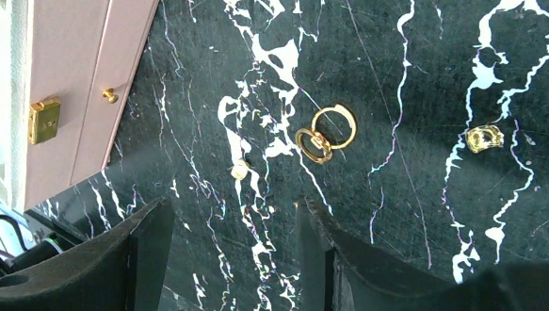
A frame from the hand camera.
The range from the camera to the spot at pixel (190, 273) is 14.0 in.
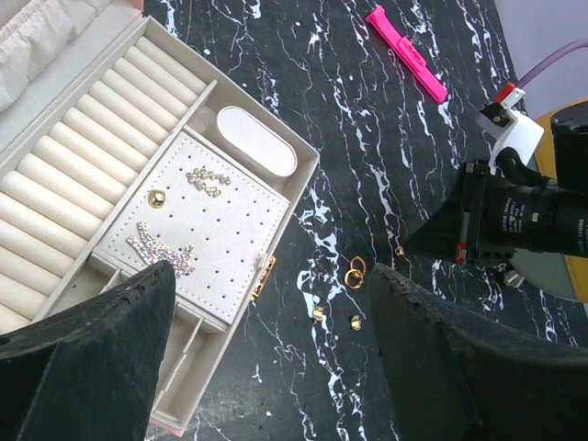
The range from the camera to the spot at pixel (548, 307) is 23.9 in.
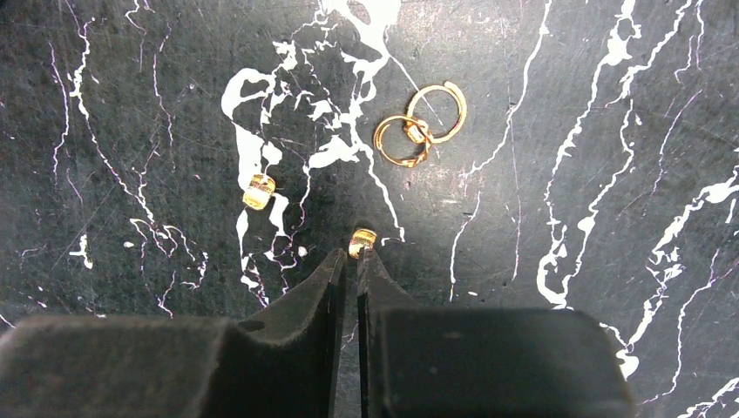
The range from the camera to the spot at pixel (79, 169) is 5.7 in.
